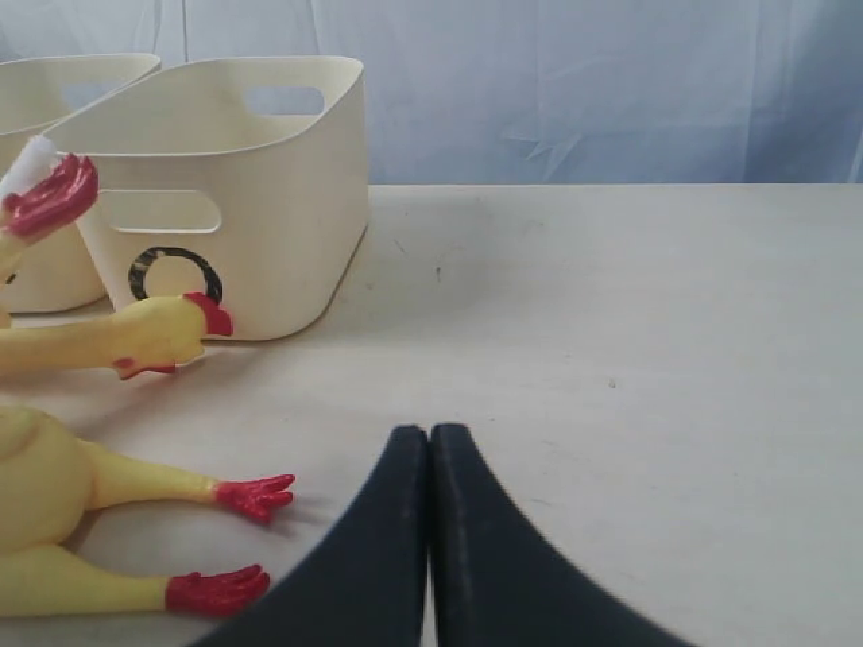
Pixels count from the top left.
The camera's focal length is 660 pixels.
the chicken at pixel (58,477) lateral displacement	left: 16.8 cm
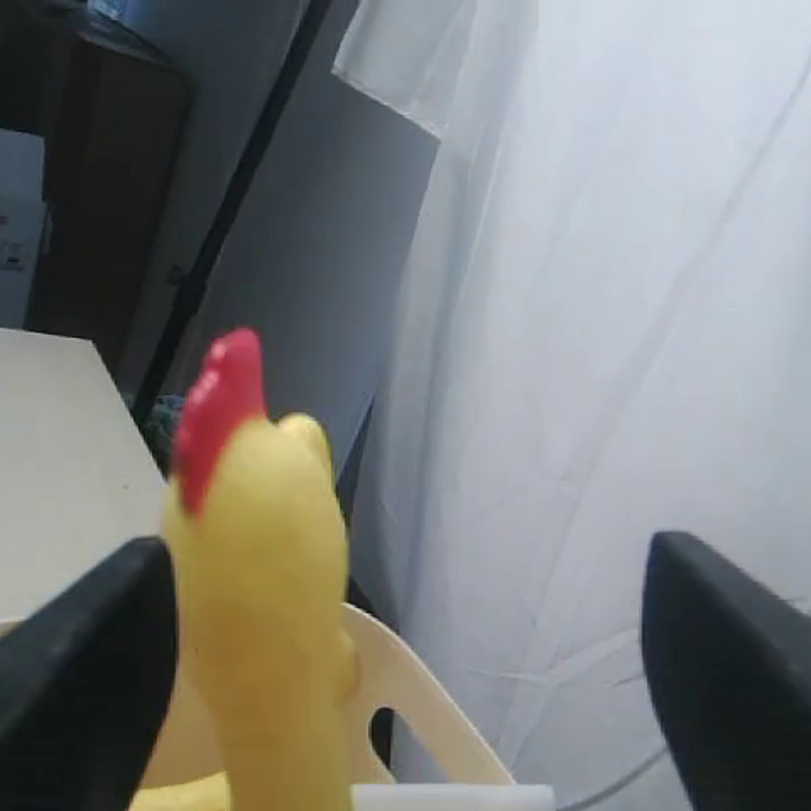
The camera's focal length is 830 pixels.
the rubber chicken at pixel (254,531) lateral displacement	left: 2.5 cm
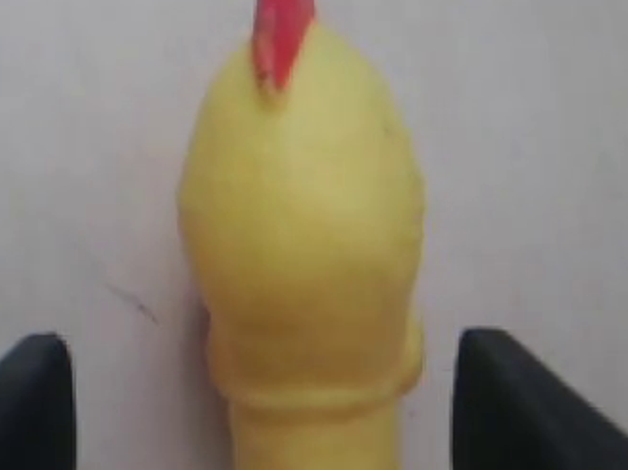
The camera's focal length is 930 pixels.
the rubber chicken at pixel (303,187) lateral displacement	right: 0.6 cm
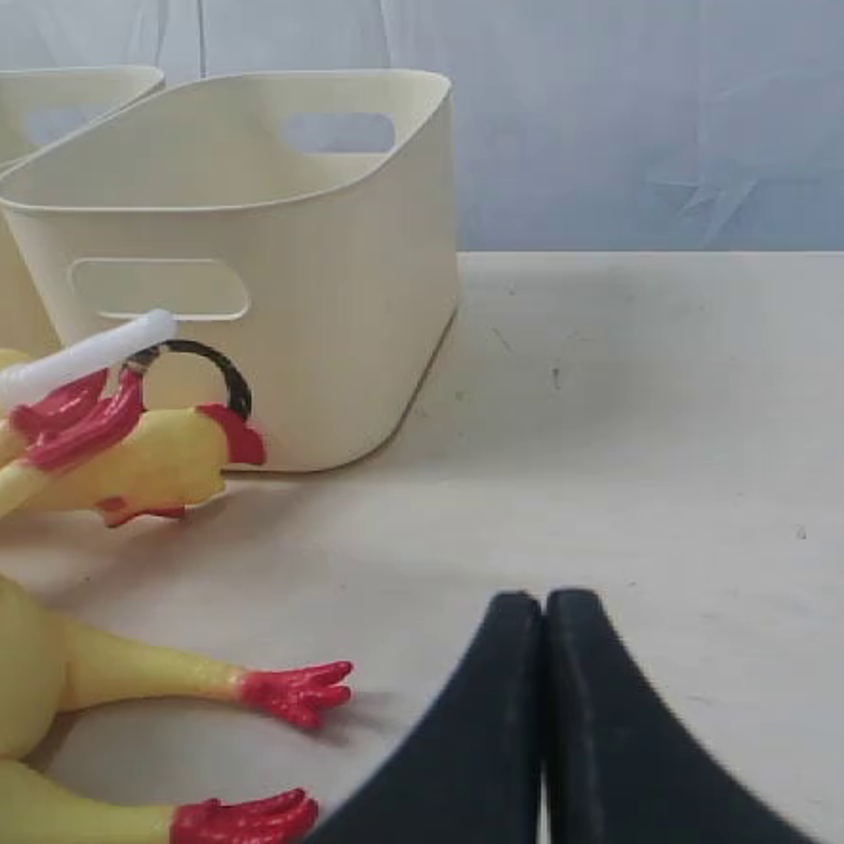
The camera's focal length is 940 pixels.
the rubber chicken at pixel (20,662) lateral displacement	left: 16.8 cm
